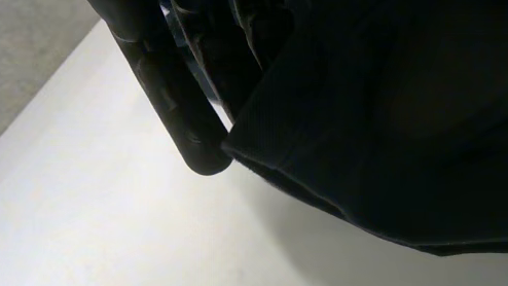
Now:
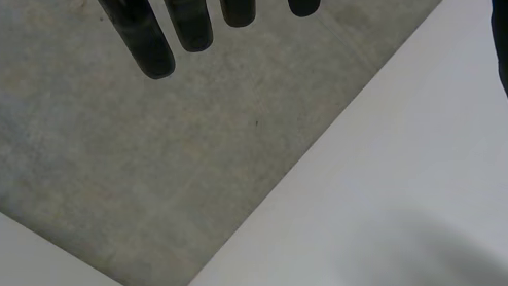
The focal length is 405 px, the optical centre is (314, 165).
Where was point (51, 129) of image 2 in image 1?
out of view
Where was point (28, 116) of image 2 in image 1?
out of view
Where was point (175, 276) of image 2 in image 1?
out of view
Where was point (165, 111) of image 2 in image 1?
out of view
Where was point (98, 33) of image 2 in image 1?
out of view
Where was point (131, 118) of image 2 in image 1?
out of view
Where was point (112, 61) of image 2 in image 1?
out of view
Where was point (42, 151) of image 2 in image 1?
out of view
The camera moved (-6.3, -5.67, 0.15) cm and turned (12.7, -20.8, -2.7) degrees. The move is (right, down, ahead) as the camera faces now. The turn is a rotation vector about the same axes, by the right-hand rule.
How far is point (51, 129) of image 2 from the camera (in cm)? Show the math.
In image 1: out of view, so can't triangulate
Estimated depth: about 61.1 cm
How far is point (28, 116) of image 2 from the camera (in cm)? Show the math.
In image 1: out of view, so can't triangulate
Estimated depth: about 59.8 cm
